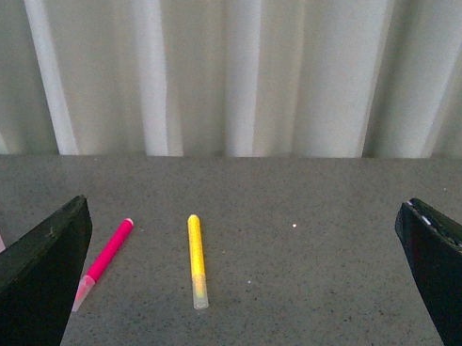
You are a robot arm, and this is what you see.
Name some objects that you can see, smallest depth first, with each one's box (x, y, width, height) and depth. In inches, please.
yellow marker: [187, 214, 22, 95]; 16.7 in
pink marker: [72, 218, 62, 94]; 16.9 in

